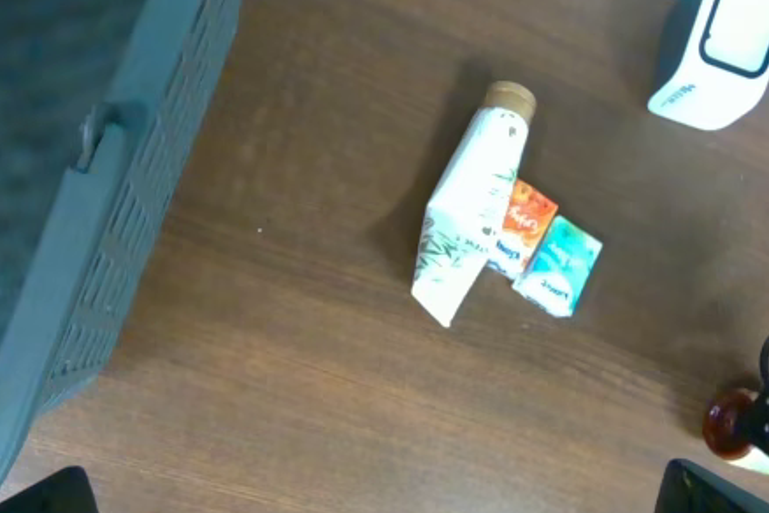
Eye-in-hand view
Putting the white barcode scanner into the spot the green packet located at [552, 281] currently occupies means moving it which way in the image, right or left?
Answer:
left
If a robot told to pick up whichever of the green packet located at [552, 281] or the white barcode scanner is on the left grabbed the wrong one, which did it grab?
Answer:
the white barcode scanner
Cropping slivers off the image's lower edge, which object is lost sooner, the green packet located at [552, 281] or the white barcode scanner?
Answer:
the green packet
